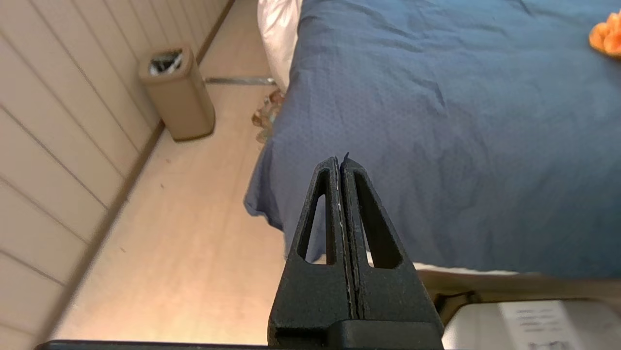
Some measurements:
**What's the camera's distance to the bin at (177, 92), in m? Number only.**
1.184

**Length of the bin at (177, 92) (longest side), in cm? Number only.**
35.9

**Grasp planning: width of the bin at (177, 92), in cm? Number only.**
20.6

